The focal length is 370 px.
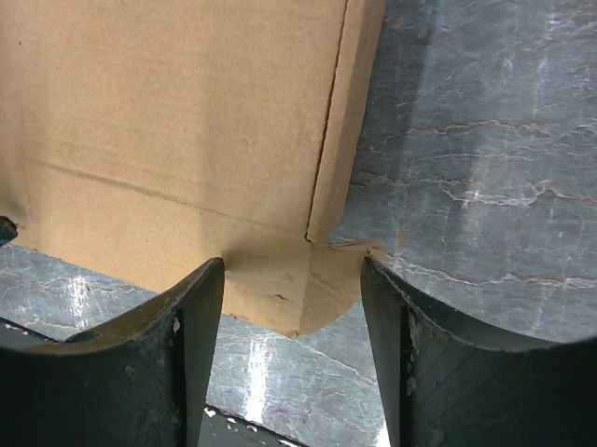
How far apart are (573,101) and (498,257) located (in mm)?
69

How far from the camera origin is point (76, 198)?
0.549ft

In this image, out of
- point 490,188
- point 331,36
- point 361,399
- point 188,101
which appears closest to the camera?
point 331,36

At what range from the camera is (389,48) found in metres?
0.156

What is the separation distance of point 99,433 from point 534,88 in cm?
17.7

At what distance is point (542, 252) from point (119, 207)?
187mm

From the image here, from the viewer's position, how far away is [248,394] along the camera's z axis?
0.767ft

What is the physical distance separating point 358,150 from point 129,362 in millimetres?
136

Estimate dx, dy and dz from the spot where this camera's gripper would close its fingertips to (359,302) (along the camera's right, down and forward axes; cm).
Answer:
(3.5, 2.3, 4.3)

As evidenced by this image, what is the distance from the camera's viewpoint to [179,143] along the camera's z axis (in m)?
0.142

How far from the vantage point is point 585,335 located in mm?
162

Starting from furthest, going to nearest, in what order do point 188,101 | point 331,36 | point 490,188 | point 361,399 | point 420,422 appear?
point 361,399
point 490,188
point 188,101
point 331,36
point 420,422

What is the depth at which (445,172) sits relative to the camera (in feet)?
0.534

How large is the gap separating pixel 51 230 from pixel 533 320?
235 mm

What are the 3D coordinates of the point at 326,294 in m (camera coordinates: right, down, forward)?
(0.012, 0.029, 0.150)

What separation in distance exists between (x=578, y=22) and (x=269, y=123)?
122 millimetres

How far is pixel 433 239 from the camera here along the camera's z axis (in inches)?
6.78

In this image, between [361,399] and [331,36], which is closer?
[331,36]

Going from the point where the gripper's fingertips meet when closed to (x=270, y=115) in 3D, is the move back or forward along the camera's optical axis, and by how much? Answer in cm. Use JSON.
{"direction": "back", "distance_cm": 2.2}

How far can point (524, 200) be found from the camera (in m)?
0.156

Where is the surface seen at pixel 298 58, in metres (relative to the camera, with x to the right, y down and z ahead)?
(0.001, -0.054, 0.119)

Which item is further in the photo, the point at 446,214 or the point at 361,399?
the point at 361,399

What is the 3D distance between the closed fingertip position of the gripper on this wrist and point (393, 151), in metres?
0.072

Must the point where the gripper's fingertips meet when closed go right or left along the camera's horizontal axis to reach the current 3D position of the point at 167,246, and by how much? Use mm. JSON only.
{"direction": "left", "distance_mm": 54}

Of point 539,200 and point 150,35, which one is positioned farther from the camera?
point 539,200

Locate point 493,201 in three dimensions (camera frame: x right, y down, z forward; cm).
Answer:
(8.7, -1.0, 16.0)

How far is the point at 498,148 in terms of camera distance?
0.154m
